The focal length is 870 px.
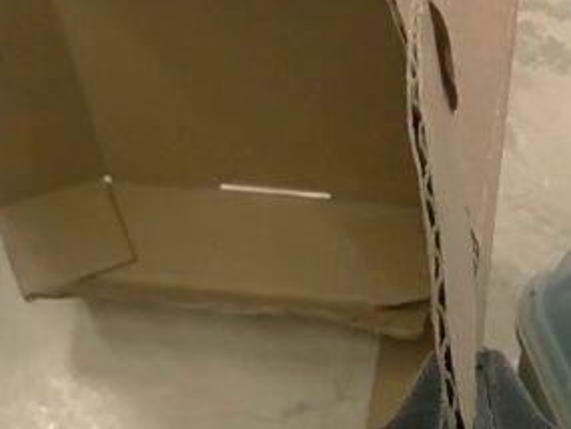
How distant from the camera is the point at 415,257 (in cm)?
44.1

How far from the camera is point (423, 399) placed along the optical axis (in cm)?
11.2

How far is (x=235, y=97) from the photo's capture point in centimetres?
41.9

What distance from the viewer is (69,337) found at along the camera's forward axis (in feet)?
1.49

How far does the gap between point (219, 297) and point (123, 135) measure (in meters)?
0.09

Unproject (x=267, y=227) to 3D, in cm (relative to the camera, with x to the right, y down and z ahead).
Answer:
(-0.7, 0.6, 45.5)

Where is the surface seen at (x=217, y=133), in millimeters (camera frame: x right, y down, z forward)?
(-31, -40, 439)

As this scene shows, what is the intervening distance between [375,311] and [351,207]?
6.2 cm

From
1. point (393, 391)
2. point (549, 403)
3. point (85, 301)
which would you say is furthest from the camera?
point (85, 301)

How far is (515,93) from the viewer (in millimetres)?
541

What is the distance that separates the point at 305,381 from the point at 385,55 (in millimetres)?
165

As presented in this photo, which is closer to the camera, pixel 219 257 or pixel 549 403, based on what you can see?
pixel 549 403

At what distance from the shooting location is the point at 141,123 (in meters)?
0.44

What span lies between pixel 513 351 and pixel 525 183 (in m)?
0.11

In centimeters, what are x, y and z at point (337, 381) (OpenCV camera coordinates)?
(2.7, 8.2, 43.6)

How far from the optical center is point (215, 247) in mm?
451

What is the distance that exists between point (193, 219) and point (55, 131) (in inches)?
3.02

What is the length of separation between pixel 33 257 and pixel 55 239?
14mm

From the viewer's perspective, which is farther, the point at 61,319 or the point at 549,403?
the point at 61,319

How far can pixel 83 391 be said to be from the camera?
43.8 cm

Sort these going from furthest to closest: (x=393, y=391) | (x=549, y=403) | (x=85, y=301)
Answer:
(x=85, y=301), (x=393, y=391), (x=549, y=403)

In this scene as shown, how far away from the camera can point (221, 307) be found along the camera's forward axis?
438mm
